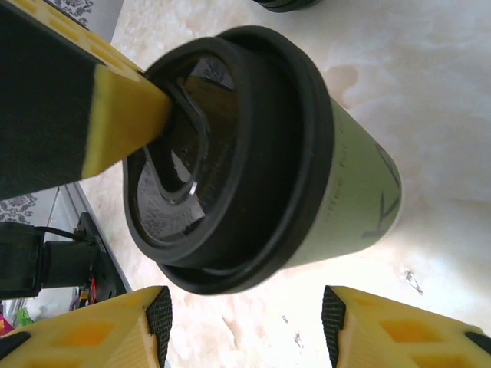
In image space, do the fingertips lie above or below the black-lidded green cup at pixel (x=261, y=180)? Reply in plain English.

In the picture, the fingertips are below the black-lidded green cup at pixel (x=261, y=180).

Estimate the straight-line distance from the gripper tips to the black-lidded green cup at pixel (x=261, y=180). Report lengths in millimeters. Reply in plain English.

From the end effector fingertips to the black-lidded green cup at pixel (x=261, y=180) it is 43 millimeters.

